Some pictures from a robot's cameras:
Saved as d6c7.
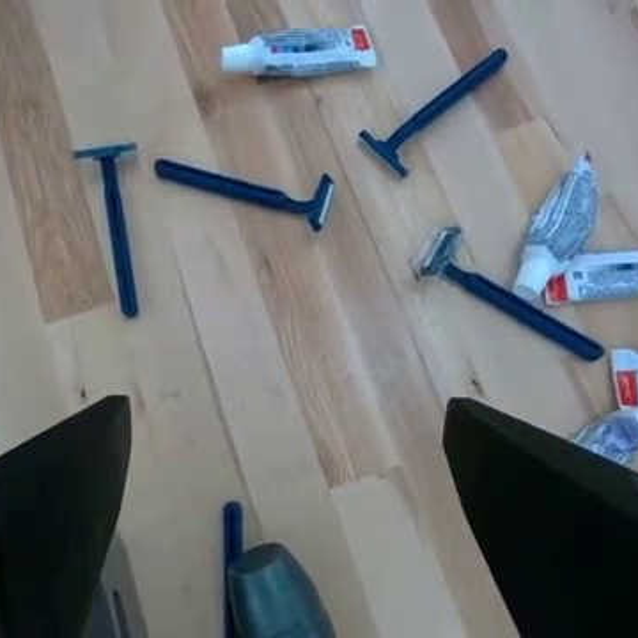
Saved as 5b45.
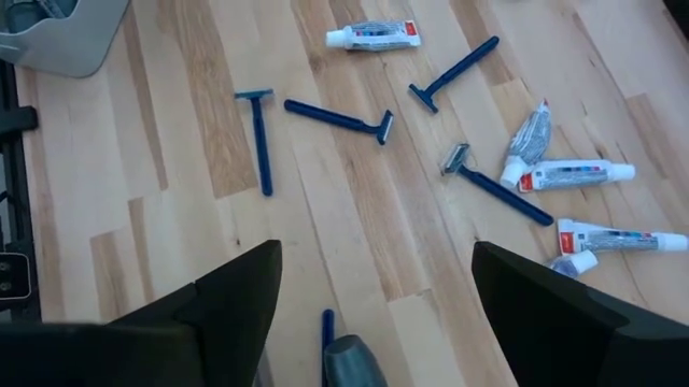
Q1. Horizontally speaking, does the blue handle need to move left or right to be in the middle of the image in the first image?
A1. right

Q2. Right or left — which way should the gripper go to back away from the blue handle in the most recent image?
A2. left

